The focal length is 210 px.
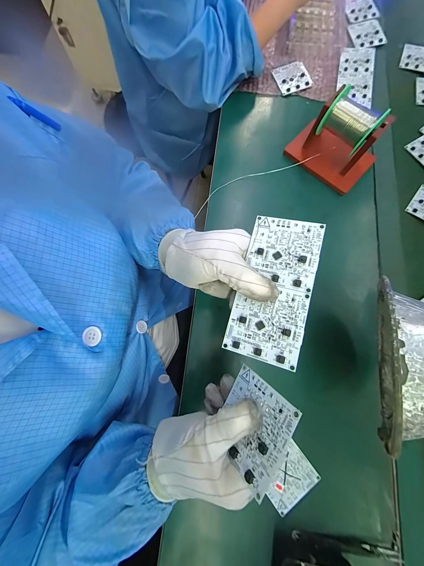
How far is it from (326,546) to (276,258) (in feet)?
1.241

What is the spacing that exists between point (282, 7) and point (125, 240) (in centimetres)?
57.2

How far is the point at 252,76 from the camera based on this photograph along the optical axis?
0.433m

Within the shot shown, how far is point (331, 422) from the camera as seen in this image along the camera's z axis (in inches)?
17.26

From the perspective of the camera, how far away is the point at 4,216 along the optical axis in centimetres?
16.0

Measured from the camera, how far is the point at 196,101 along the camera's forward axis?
43.7 centimetres

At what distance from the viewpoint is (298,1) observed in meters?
0.413

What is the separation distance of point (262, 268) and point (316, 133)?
0.313m

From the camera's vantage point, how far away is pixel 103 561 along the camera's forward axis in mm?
198

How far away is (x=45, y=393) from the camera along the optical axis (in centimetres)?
18.0

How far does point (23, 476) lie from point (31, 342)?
10.5cm

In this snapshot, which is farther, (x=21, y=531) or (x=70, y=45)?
(x=70, y=45)

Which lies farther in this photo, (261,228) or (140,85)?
(140,85)

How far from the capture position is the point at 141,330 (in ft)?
1.061

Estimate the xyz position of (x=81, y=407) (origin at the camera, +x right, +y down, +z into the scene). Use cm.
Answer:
(-12.9, 12.2, 20.5)

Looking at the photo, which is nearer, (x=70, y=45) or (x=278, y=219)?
(x=278, y=219)

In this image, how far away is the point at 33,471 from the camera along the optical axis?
175 mm

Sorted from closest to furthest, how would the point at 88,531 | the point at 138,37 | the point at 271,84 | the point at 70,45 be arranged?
the point at 88,531 → the point at 138,37 → the point at 271,84 → the point at 70,45

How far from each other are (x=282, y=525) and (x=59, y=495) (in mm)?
287

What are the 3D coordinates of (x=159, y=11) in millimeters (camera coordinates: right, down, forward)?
(-88, -448, 339)

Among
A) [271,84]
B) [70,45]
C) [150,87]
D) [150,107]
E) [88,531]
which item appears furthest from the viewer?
[70,45]

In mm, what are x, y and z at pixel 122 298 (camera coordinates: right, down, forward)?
(-105, 18, 243)

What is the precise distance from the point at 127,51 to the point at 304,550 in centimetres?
93.4
